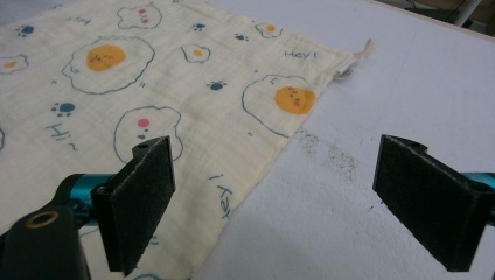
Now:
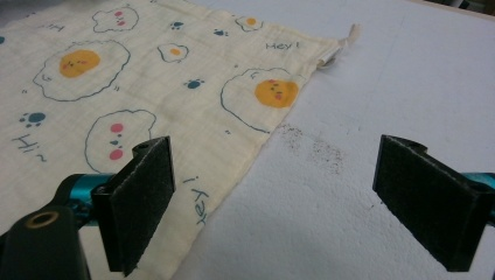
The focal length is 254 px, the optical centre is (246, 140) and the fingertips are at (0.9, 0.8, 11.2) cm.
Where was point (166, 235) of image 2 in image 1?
[195, 227]
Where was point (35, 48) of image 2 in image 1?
[63, 40]
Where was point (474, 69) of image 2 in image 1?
[478, 89]
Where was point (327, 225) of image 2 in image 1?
[341, 227]
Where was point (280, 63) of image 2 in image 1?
[298, 71]
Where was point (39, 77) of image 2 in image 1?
[67, 69]
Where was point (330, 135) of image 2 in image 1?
[345, 144]
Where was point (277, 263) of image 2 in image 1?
[295, 259]
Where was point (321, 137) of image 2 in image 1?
[336, 144]
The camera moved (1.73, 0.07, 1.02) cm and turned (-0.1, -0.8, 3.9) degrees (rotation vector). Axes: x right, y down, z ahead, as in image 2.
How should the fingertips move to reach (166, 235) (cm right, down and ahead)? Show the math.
Match in image 1: (195, 227)
Lens distortion: small
Corrected for the turn = (195, 227) rotated by (0.1, 0.8, -3.9) degrees = (205, 229)
Parallax in x = 205 − 166 = 39 px
Pixels from centre = 205 − 246 = -41 px
Depth = (focal length × move right − pixels from centre × move ahead) ÷ parallax = (254 × 1.73 − (-41) × 1.02) ÷ 39 = (439.42 − (-41.82)) ÷ 39 = 481.24 ÷ 39 = 12.3 cm
Right of the camera = (x − centre x) × depth ÷ focal length = (166 − 246) × 12.3 ÷ 254 = -3.9 cm
Down from the camera = (y − centre y) × depth ÷ focal length = (235 − 140) × 12.3 ÷ 254 = 4.6 cm
Offset = (right, down, depth) − fingertips = (-3.9, 4.6, 12.3) − (0.9, 0.8, 11.2) = (-4.8, 3.8, 1.1) cm
Is that point where the fingertips would close? no
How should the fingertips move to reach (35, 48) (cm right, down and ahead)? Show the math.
Match in image 1: (63, 40)
Lens distortion: small
Corrected for the turn = (63, 40) rotated by (0.1, 0.8, -3.9) degrees = (62, 53)
Parallax in x = 62 − 35 = 27 px
Pixels from centre = 62 − 246 = -184 px
Depth = (focal length × move right − pixels from centre × move ahead) ÷ parallax = (254 × 1.73 − (-184) × 1.02) ÷ 27 = (439.42 − (-187.68)) ÷ 27 = 627.1 ÷ 27 = 23.2 cm
Right of the camera ≈ -19.5 cm
Down from the camera ≈ -8.5 cm
Offset = (right, down, depth) − fingertips = (-19.5, -8.5, 23.2) − (0.9, 0.8, 11.2) = (-20.4, -9.3, 12.0) cm
Is that point where the fingertips would close? no
